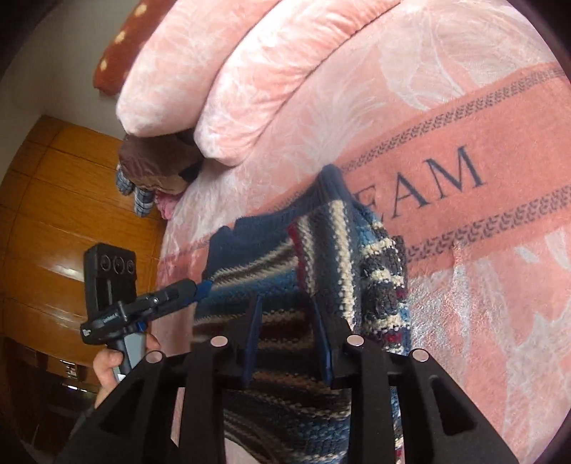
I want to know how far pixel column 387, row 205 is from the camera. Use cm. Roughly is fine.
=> 17
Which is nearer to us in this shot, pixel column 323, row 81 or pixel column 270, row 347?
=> pixel column 270, row 347
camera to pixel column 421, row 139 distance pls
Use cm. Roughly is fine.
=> 15
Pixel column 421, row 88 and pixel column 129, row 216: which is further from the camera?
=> pixel column 129, row 216
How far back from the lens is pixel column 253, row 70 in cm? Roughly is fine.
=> 29
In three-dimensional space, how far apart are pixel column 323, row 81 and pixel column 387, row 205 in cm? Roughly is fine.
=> 27
